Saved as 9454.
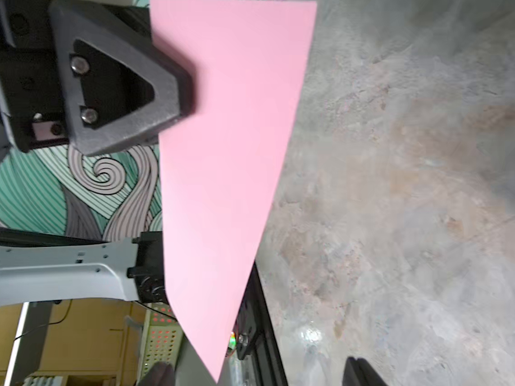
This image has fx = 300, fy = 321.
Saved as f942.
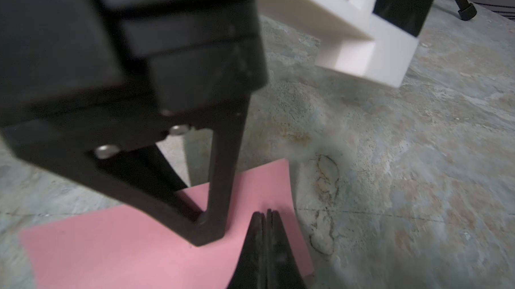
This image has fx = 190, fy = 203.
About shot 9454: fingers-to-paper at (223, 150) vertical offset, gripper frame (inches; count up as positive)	2.2
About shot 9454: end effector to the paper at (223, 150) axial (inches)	1.6
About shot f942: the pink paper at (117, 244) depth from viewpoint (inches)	3.6
